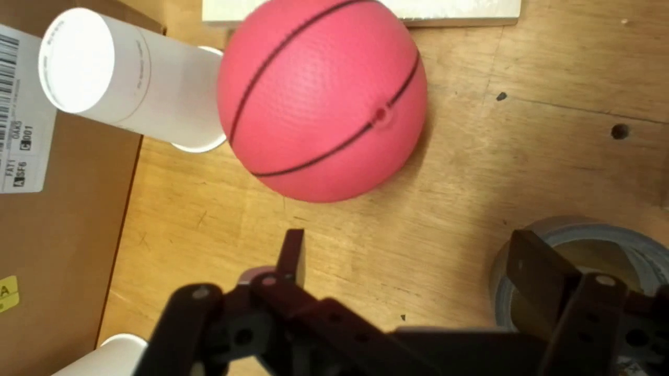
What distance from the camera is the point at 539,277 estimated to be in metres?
0.137

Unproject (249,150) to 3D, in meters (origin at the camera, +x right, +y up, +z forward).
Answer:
(-0.044, 0.021, 0.196)

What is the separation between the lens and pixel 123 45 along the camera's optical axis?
0.716ft

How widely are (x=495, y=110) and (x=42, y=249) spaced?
33.7cm

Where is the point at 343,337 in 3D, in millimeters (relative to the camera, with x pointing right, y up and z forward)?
(1, -32, 84)

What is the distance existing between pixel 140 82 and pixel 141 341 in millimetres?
241

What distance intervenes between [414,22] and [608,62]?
0.389 feet

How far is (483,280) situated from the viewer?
0.254m

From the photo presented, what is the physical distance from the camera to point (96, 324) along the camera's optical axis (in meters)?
0.360

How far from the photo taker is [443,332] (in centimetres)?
9.7

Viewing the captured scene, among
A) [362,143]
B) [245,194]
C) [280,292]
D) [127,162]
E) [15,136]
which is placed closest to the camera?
[280,292]

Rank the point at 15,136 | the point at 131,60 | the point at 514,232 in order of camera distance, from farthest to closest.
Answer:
the point at 15,136 → the point at 131,60 → the point at 514,232

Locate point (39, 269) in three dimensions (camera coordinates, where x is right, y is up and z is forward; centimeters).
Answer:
(-22.1, -5.9, 28.6)

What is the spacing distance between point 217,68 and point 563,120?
24.2 centimetres

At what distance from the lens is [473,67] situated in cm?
25.3

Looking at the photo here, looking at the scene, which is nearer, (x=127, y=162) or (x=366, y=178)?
(x=366, y=178)

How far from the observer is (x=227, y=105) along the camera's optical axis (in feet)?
0.638

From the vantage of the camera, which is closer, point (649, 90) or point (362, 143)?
point (362, 143)

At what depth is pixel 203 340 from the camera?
0.304 feet

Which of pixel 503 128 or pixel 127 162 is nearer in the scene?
pixel 503 128

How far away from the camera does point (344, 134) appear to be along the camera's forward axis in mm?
180

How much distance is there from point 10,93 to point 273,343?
0.239 meters

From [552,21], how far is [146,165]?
1.090 ft
